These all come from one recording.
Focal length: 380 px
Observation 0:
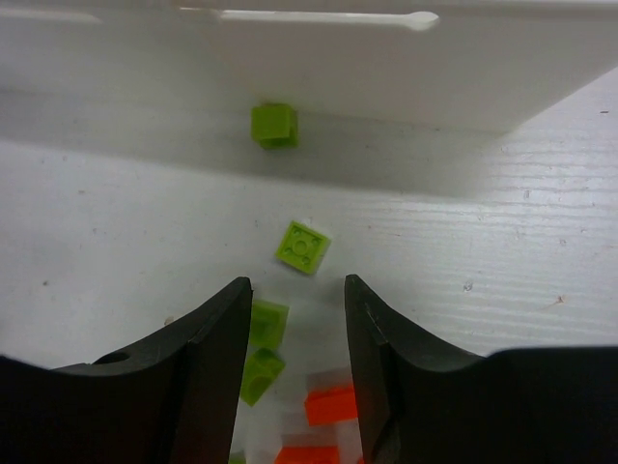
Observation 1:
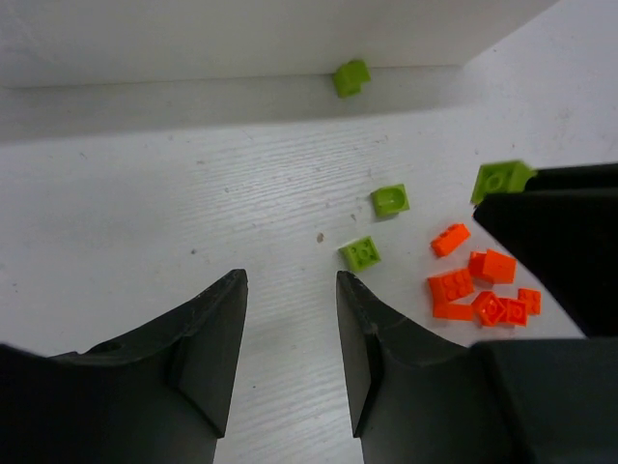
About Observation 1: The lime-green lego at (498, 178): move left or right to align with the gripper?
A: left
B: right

A

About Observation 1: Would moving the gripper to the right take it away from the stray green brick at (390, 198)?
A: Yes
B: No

B

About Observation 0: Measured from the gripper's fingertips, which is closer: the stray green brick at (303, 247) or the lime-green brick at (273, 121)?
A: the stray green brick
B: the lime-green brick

A

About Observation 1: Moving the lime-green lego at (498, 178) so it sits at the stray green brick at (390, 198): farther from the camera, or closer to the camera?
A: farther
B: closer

A

